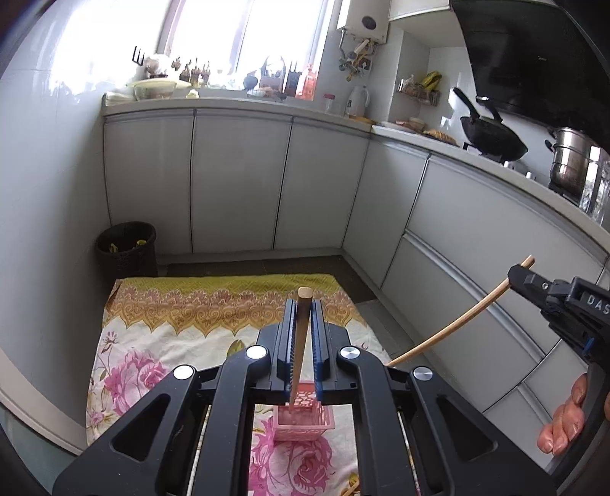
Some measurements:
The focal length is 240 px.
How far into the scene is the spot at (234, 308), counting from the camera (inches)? Around 19.8 in
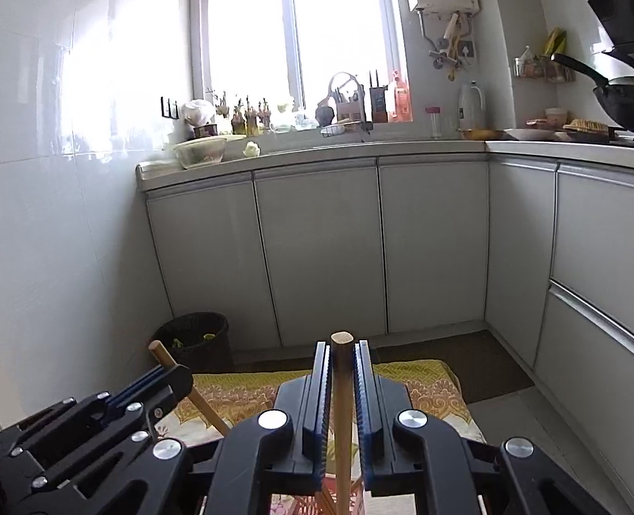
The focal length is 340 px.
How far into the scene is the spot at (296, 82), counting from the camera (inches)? Around 63.2 in
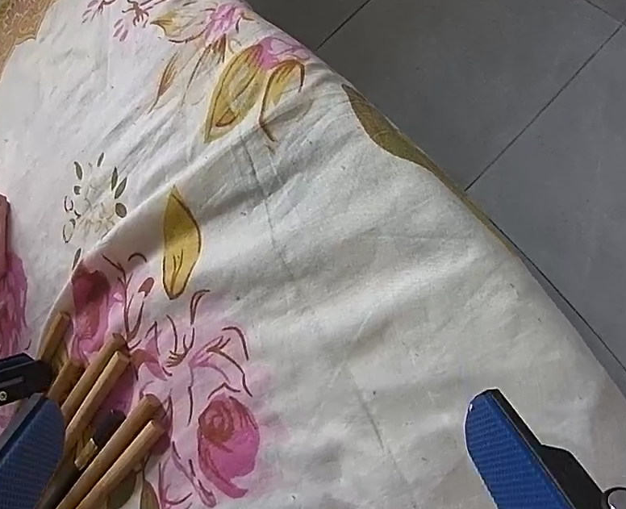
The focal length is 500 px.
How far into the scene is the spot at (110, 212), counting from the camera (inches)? Around 10.3 in
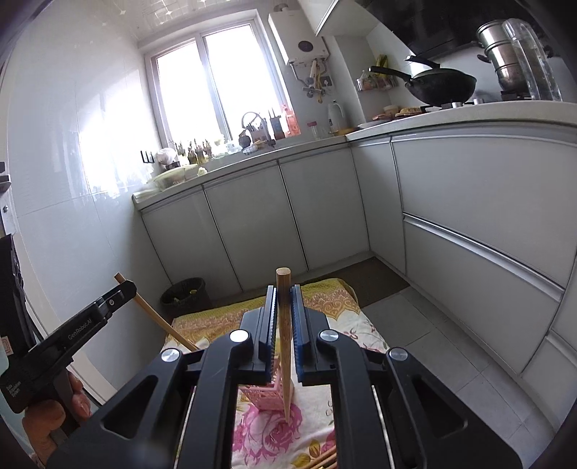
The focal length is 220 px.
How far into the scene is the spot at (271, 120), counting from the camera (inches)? Around 59.8 in
